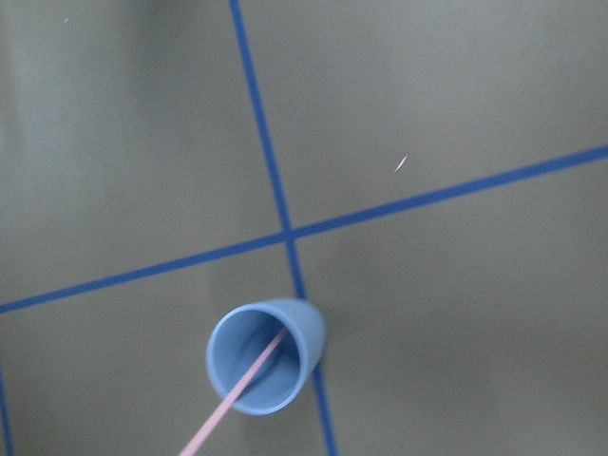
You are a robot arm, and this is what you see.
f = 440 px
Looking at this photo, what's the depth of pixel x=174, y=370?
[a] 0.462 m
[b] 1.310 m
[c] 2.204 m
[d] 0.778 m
a

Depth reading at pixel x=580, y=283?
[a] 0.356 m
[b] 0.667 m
a

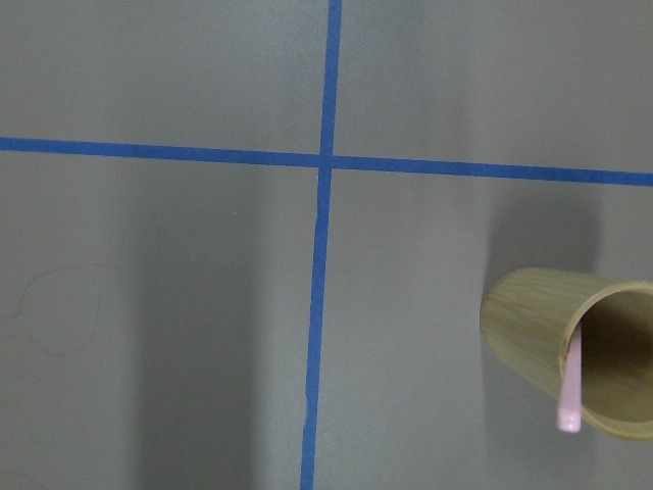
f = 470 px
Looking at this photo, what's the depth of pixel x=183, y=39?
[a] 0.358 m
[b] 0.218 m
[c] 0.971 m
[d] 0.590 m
a

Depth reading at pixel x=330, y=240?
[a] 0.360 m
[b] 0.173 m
a

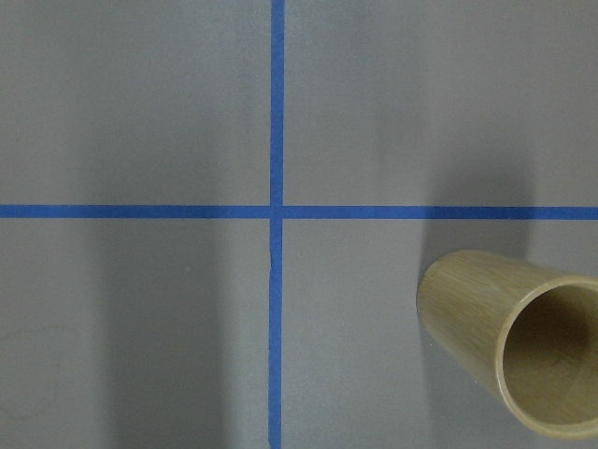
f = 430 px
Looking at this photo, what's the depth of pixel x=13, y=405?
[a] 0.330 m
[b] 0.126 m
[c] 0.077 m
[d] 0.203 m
a

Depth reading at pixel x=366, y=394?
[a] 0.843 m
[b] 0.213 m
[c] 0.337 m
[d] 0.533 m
c

